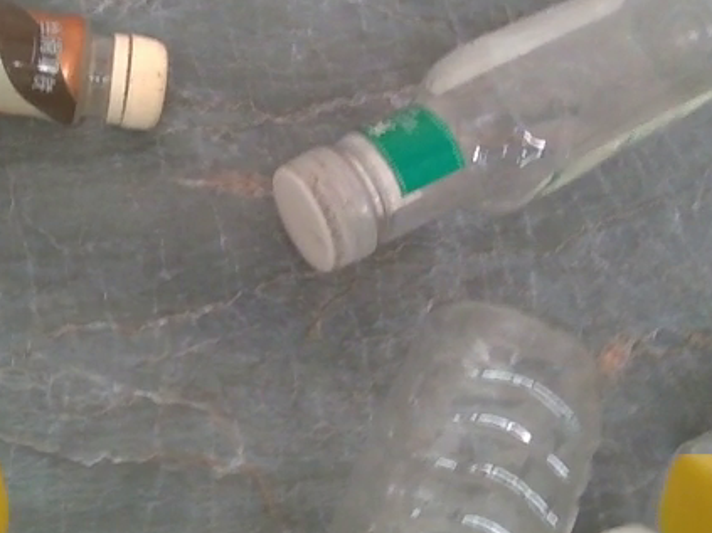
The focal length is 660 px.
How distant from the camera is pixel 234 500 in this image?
8.44 inches

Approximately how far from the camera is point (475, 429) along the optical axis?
18.4 centimetres

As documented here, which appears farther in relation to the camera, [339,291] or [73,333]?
[339,291]

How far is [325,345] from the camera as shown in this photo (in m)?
0.240

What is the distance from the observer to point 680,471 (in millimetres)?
93

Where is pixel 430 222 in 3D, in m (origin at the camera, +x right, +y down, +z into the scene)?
(0.030, -0.018, 0.269)

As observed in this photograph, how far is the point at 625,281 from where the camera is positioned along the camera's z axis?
0.288m

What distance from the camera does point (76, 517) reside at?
199 mm

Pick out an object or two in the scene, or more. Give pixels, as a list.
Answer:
- ribbed clear bottle (467,491)
- green band (416,148)

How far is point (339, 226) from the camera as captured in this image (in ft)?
0.692

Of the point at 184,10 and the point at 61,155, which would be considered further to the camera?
the point at 184,10

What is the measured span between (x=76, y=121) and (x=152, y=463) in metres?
0.119

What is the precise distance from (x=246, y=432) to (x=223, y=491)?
0.020m

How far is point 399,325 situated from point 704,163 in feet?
0.604

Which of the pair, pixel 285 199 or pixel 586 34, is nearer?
pixel 285 199

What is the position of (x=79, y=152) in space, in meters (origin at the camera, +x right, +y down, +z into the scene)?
(-0.101, -0.042, 0.235)

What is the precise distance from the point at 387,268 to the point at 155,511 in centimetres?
11.8

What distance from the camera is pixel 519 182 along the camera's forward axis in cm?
23.5
